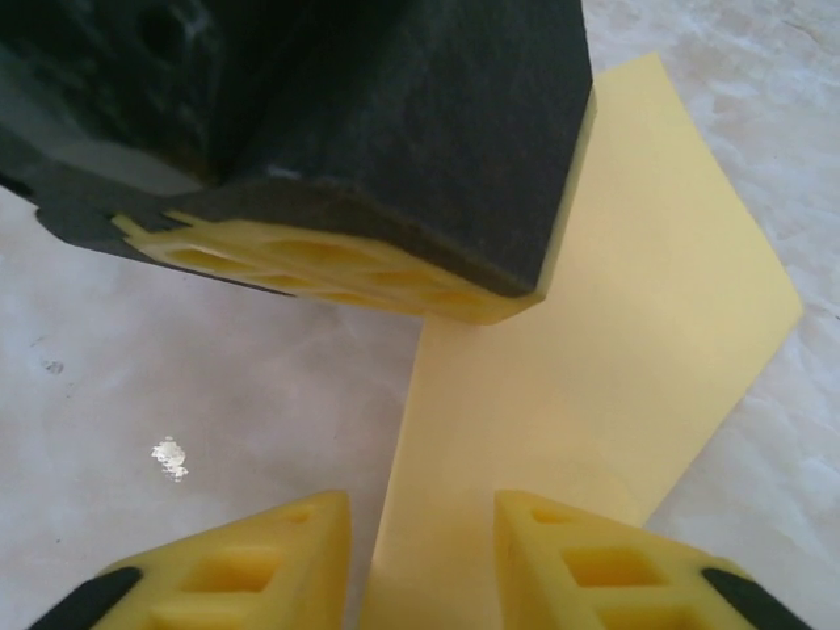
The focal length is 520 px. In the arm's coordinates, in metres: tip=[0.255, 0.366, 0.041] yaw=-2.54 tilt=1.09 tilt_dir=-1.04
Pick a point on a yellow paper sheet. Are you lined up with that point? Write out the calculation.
Yellow paper sheet: at (584, 400)
Where the gripper would land if lowered vertically: (406, 547)
Gap right in the picture ≈ 0.048 m
Gap up in the picture ≈ 0.038 m
Picture right, in the arm's axes = (cos(yaw), sin(yaw)) = (cos(-2.54), sin(-2.54)) = (-0.824, -0.566)
Picture up, in the arm's axes = (-sin(yaw), cos(yaw)) = (0.566, -0.824)
Move = gap right * picture right + gap up * picture up = 0.048 * (-0.824, -0.566) + 0.038 * (0.566, -0.824) = (-0.018, -0.058) m
Goal = tip + move = (0.255, 0.366) + (-0.018, -0.058) = (0.237, 0.308) m
Distance to move = sqrt((-0.018)^2 + (-0.058)^2) = 0.061 m
Lined up (within 0.02 m)? 0.061 >= 0.02, so no
